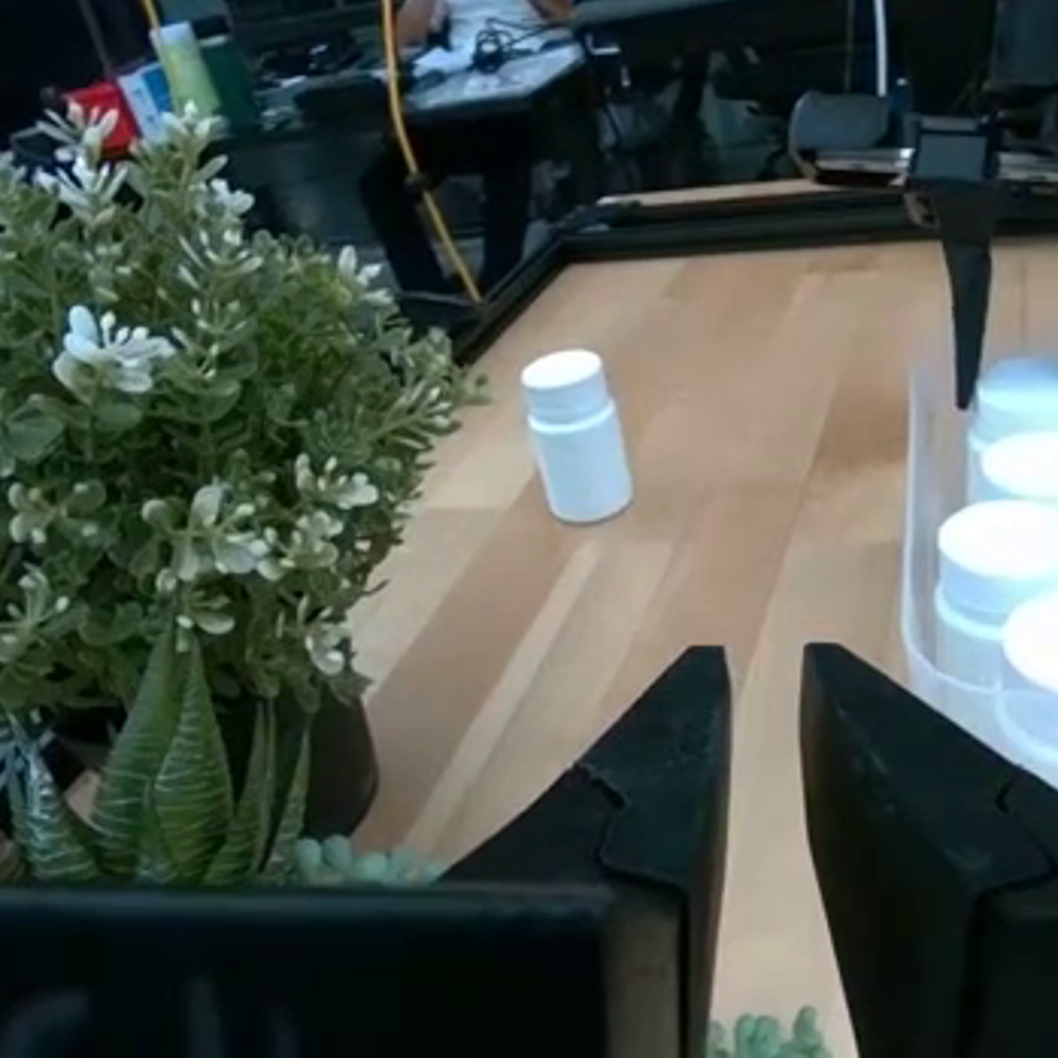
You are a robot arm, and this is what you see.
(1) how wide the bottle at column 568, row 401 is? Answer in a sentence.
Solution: A gripper closing on the bottle at column 568, row 401 needs an opening of about 3.8 cm.
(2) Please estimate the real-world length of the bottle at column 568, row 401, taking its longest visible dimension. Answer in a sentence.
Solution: Lengthwise, the bottle at column 568, row 401 comes in at around 8.0 cm.
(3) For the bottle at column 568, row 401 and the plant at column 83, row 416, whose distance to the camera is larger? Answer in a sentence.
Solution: Between the bottle at column 568, row 401 and the plant at column 83, row 416, the object deeper in the scene is the bottle.
